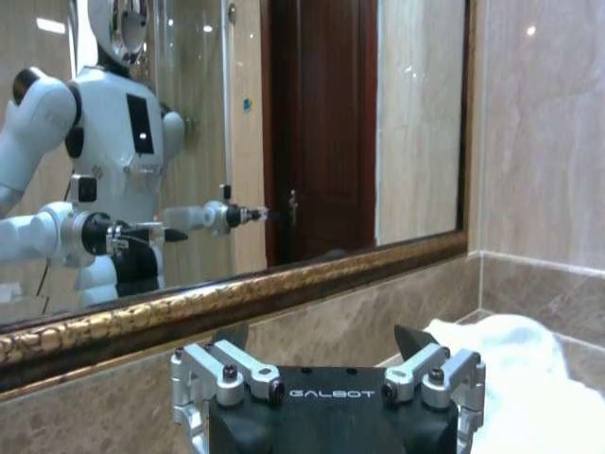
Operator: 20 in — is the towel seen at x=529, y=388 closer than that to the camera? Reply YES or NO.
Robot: YES.
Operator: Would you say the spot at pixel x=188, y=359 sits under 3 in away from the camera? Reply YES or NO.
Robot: NO.
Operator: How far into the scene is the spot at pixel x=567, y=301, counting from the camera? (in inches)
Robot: Approximately 26.1 in.
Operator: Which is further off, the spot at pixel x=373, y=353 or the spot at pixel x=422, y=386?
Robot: The spot at pixel x=373, y=353.
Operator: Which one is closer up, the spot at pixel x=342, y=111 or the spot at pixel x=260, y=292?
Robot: The spot at pixel x=260, y=292.
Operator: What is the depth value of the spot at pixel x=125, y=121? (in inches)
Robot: Approximately 32.9 in.
